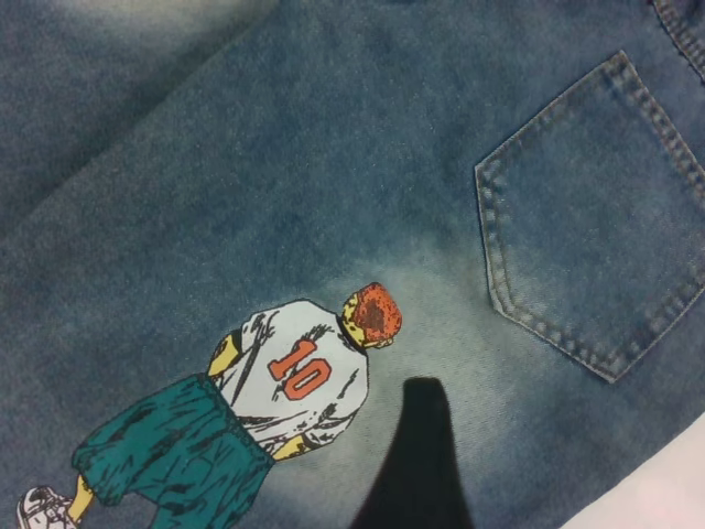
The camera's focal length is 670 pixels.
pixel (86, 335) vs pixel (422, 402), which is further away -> Pixel (86, 335)
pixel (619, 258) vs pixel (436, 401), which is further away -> Pixel (619, 258)
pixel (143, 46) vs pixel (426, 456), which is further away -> Pixel (143, 46)
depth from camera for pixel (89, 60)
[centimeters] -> 16.2cm
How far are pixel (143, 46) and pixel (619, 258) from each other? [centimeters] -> 13.9cm
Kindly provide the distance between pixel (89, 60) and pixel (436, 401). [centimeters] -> 11.6cm
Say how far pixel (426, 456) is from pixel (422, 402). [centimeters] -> 1.7cm
